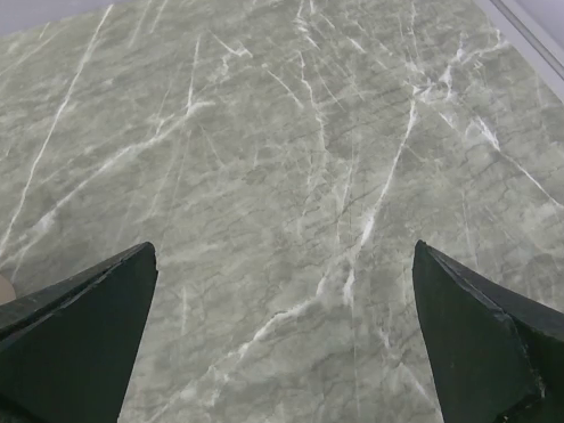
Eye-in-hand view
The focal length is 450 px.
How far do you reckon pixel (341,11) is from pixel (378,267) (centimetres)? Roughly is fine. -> About 25 centimetres, straight-line.
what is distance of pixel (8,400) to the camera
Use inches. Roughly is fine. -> I'd estimate 3 inches.
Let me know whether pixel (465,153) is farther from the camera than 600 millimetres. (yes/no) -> no
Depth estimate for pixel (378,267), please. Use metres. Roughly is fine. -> Somewhere near 0.25 metres.
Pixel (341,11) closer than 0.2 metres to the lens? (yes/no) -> no
